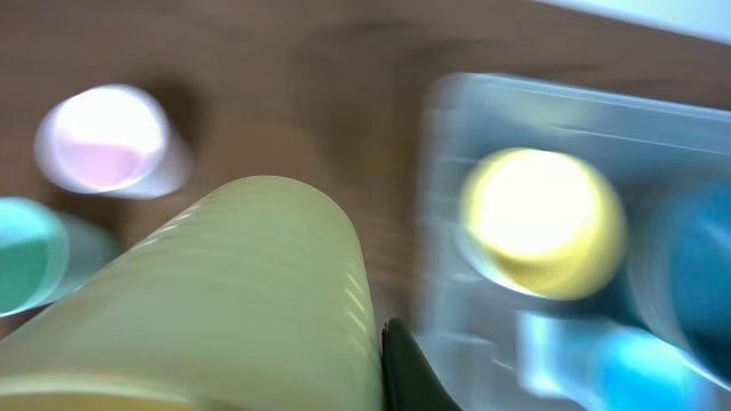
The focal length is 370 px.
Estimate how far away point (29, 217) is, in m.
0.264
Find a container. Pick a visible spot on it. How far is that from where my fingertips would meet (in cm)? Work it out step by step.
Where the fingertips would meet: pixel (364, 337), depth ≈ 9.5 cm
Container: pixel (112, 153), depth ≈ 30.9 cm
Forward = object depth - fingertip depth = 30.9 - 9.5 = 21.4 cm
Right of the fingertips ≈ -21.4 cm
Down from the fingertips ≈ -7.8 cm
Total distance = √(forward² + right² + down²) = √(21.4² + (-21.4)² + (-7.8)²) = 31.3 cm
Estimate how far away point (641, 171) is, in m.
0.396
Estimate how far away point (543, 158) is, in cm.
31.8
